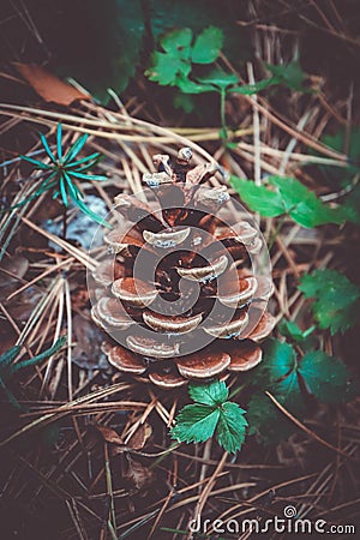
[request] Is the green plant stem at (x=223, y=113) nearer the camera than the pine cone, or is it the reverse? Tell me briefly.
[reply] The pine cone is the nearer one.
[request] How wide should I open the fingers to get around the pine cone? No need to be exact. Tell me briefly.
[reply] roughly 5 centimeters
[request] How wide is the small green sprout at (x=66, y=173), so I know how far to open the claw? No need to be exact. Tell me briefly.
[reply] That'd be about 3 centimeters.
